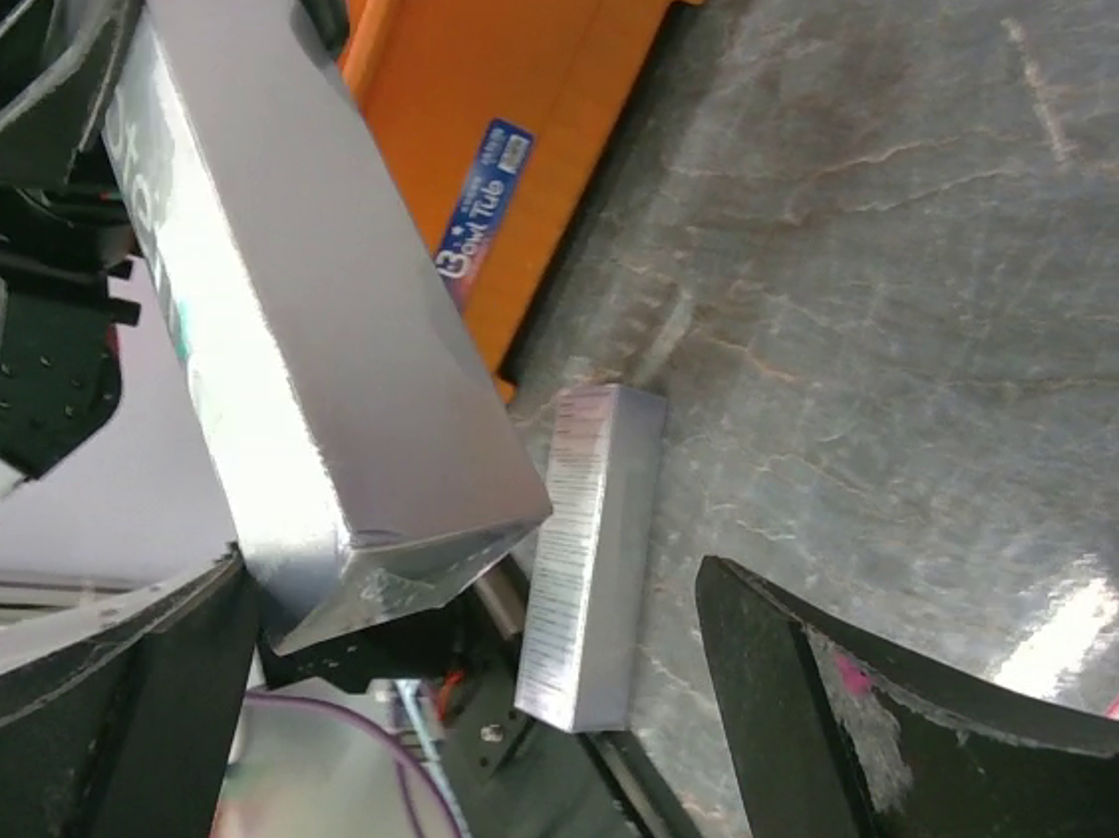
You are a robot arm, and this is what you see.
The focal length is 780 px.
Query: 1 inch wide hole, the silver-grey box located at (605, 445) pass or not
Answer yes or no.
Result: No
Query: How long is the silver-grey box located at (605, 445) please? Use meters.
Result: 0.167 meters
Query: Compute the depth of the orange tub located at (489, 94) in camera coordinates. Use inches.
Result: 15.2 inches
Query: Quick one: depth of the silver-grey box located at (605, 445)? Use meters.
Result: 0.376 meters
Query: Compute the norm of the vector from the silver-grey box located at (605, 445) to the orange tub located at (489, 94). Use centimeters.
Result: 18.6 centimeters
